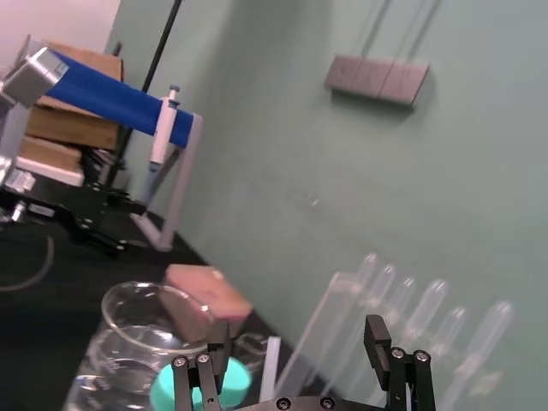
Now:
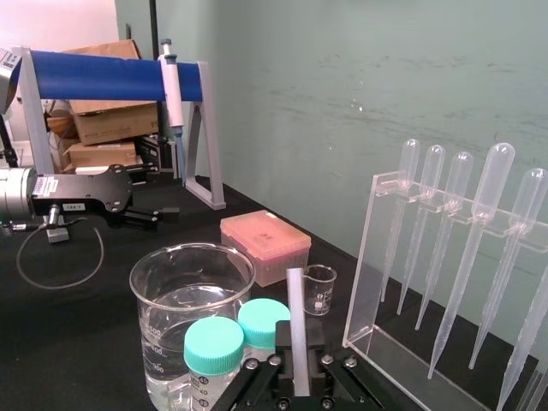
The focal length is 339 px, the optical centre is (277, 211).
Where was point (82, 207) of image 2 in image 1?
[50, 213]
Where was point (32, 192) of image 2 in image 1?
[5, 182]
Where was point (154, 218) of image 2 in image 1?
[120, 247]
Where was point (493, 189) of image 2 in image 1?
[425, 315]
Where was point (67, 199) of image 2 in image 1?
[39, 201]
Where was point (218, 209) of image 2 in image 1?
[163, 251]
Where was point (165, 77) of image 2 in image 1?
[162, 116]
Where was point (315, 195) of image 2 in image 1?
[250, 264]
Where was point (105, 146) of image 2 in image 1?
[49, 144]
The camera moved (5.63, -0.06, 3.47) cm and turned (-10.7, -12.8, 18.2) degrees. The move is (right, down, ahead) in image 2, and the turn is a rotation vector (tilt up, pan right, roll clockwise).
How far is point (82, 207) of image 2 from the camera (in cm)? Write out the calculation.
Same point in image 1: (50, 213)
Lens distortion: small
Corrected for the turn = (50, 213) rotated by (10.7, 12.8, -18.2) degrees = (147, 206)
Disparity in x = 147 - 82 = 65 px
Pixels from centre = 147 - 277 = -130 px
Depth = (focal length · move right - pixels from centre · move ahead) / disparity = (339 · 5.63 - (-130) · 3.47) / 65 = (1908.57 - (-451.1)) / 65 = 2359.67 / 65 = 36.3 cm
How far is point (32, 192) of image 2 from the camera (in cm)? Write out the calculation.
Same point in image 1: (5, 182)
Lens distortion: small
Corrected for the turn = (5, 182) rotated by (10.7, 12.8, -18.2) degrees = (104, 192)
Disparity in x = 104 - 32 = 72 px
Pixels from centre = 104 - 277 = -173 px
Depth = (focal length · move right - pixels from centre · move ahead) / disparity = (339 · 5.63 - (-173) · 3.47) / 72 = (1908.57 - (-600.31)) / 72 = 2508.88 / 72 = 34.8 cm
